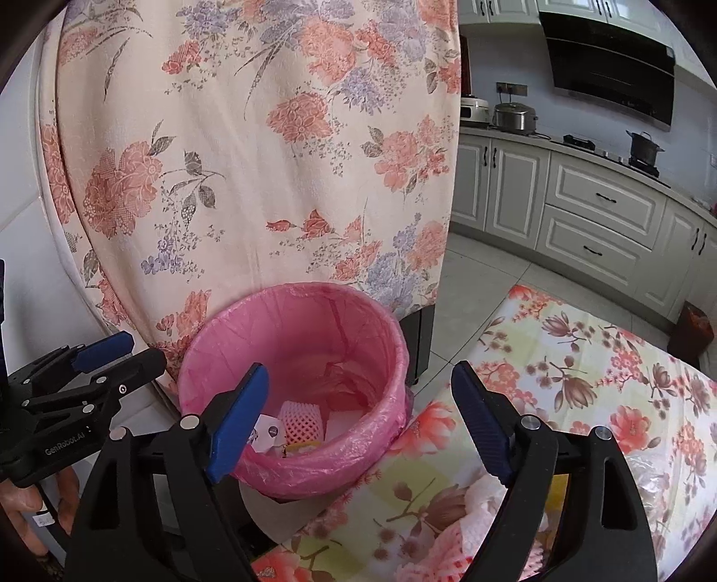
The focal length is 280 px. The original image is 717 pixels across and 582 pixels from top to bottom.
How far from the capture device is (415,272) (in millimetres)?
611

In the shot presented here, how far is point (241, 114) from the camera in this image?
0.25 meters

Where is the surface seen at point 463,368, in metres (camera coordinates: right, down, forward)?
(0.043, 0.030, 0.107)

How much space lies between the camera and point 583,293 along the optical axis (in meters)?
1.26

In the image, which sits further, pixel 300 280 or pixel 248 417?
pixel 300 280

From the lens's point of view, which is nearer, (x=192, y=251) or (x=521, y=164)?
(x=192, y=251)

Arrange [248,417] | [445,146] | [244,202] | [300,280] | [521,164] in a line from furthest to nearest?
[521,164]
[445,146]
[300,280]
[244,202]
[248,417]

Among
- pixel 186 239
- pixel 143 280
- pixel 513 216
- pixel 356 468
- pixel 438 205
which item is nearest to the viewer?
pixel 356 468

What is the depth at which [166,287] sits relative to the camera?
0.25 meters

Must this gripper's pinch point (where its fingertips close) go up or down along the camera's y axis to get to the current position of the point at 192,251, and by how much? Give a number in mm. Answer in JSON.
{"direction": "up", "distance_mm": 90}

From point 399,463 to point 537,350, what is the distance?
23.2cm

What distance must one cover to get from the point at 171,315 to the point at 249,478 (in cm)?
20.0

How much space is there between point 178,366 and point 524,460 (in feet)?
1.17

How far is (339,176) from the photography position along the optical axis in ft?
1.19

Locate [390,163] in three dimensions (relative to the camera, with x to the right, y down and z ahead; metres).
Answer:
(0.053, -0.228, 0.437)

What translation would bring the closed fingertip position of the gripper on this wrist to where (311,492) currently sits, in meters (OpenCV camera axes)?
(-0.040, 0.119, 0.048)

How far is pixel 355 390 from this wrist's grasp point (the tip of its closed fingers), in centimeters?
33.0

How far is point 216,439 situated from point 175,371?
0.29m

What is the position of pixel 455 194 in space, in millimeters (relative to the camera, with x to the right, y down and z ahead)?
(663, -700, 1746)

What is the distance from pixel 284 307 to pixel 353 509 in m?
0.26

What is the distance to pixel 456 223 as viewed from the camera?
187.6 centimetres

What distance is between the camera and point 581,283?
129.3cm

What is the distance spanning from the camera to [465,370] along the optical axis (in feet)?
0.34

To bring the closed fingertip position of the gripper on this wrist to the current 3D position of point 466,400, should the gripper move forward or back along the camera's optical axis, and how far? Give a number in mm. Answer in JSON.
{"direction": "back", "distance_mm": 31}

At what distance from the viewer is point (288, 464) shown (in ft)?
0.53

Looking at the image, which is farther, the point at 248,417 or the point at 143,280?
the point at 143,280

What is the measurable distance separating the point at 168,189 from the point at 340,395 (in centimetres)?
39.8
